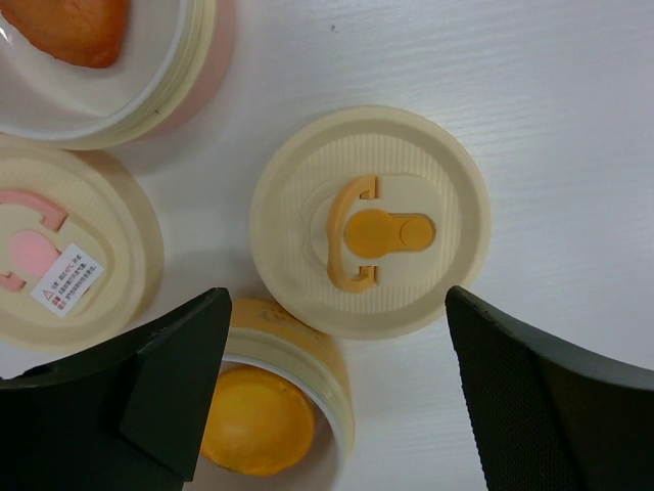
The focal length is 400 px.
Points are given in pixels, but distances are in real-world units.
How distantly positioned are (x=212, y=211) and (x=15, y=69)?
10.3 centimetres

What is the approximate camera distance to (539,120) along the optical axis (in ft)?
0.62

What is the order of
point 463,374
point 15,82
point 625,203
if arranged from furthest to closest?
point 625,203 > point 15,82 > point 463,374

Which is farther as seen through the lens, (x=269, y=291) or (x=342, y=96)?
(x=269, y=291)

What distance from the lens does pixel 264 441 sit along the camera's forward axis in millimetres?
203

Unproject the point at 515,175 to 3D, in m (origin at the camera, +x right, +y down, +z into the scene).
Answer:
(0.091, -0.035, 0.197)

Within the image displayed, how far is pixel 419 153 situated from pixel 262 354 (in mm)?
113

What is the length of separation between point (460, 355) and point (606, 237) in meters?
0.13

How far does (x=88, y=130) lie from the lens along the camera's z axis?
139 mm

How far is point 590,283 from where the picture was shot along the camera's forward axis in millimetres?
214

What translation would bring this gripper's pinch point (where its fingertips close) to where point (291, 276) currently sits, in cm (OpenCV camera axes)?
(-2.1, -0.4, 5.0)

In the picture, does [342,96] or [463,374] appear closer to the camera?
[463,374]

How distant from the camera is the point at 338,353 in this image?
8.71 inches

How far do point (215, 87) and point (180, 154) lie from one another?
0.04 metres

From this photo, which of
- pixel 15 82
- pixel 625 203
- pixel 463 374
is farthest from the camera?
pixel 625 203

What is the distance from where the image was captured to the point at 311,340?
196 mm

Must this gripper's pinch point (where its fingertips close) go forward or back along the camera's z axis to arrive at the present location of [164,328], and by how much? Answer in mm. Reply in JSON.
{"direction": "back", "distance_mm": 48}

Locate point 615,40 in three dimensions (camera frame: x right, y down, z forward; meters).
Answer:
(0.127, -0.092, 0.177)

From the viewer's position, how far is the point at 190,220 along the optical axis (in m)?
0.21

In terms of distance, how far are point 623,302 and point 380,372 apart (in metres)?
0.14

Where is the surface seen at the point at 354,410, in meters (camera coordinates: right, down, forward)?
(0.013, 0.100, 0.243)

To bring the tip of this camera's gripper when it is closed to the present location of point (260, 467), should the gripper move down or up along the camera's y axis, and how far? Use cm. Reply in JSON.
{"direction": "down", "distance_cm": 9.6}

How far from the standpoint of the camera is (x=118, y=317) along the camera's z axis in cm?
20.7

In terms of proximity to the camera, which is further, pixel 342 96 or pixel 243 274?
pixel 243 274

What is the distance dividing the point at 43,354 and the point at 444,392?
0.24 metres

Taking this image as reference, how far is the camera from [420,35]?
0.18m

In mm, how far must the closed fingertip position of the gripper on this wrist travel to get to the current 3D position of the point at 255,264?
61
